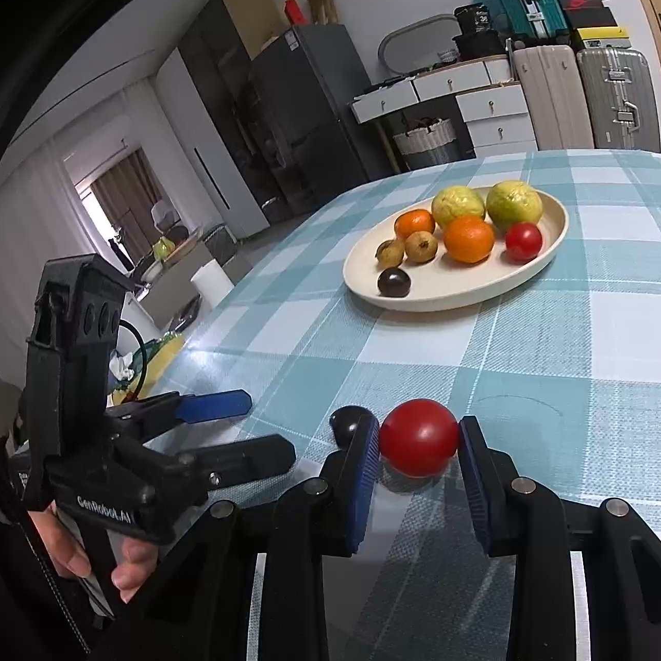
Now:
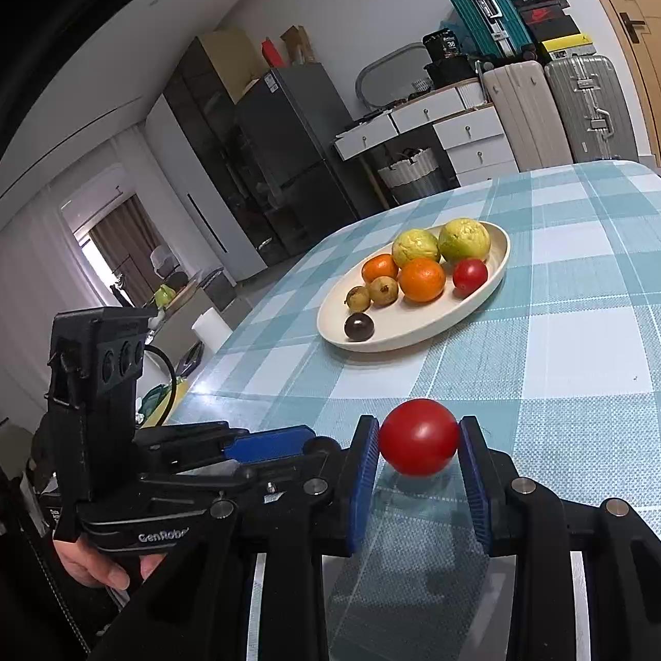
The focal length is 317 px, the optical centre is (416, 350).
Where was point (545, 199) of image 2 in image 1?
[586, 178]
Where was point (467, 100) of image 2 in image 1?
[494, 75]
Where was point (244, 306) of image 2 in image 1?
[245, 264]
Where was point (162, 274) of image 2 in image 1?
[162, 228]
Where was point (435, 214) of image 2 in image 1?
[466, 178]
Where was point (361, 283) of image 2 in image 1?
[394, 237]
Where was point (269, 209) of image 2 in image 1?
[276, 167]
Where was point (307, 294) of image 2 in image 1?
[323, 247]
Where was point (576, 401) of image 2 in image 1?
[647, 386]
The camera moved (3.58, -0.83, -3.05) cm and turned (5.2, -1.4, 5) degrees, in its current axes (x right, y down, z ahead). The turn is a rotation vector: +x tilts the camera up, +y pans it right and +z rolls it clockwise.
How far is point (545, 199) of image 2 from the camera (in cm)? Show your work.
In image 1: (586, 178)
Lens distortion: too large to triangulate
Estimated depth: about 36.5 cm
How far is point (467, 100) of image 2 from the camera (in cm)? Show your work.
In image 1: (494, 75)
Lens distortion: too large to triangulate
Estimated depth: about 124.1 cm
